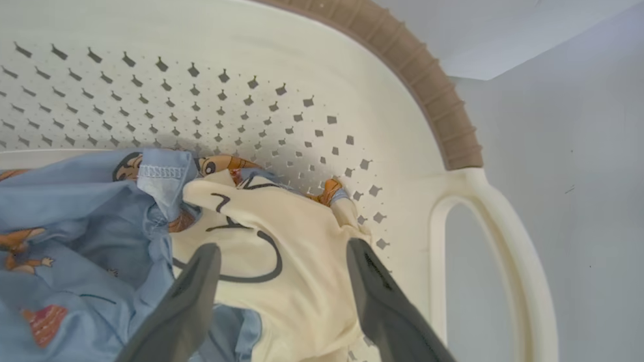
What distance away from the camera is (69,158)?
0.161 metres

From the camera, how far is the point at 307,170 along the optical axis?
17.1 cm

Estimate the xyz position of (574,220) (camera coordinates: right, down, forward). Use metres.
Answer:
(0.250, 0.039, 0.335)

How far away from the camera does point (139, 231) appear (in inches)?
6.59

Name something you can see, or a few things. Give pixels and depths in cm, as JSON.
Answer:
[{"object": "basket", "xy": [411, 64], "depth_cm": 10.6}, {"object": "clothes", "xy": [72, 245], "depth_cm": 15.1}, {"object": "smaller cream garment", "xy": [299, 225], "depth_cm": 14.7}]

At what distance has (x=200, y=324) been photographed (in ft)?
0.259

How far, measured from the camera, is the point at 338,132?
142 millimetres

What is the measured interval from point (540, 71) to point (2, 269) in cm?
44.6

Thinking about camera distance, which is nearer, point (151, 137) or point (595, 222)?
point (151, 137)

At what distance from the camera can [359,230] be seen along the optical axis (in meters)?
0.154

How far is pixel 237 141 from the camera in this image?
17.4 centimetres

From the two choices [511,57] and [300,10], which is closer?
[300,10]

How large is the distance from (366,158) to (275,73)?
5.1 centimetres

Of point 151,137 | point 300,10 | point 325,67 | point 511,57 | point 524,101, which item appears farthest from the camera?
point 524,101

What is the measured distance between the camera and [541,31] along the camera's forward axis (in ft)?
0.686

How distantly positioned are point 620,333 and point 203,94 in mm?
458

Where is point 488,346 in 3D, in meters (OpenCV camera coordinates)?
(0.140, 0.140, 0.276)

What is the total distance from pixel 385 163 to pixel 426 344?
0.078m
